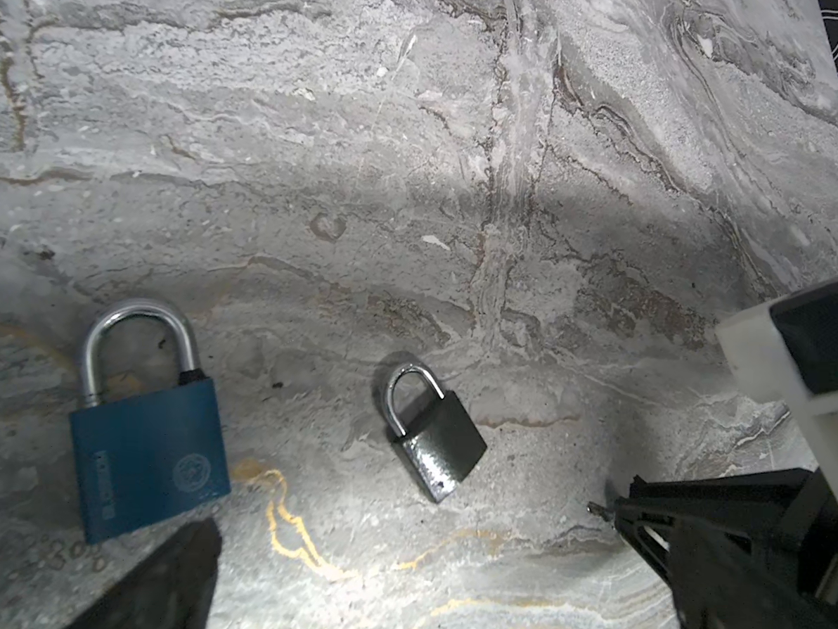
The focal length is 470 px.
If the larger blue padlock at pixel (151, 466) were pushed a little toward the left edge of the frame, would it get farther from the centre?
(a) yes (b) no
a

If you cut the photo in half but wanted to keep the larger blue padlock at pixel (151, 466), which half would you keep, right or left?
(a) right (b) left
b

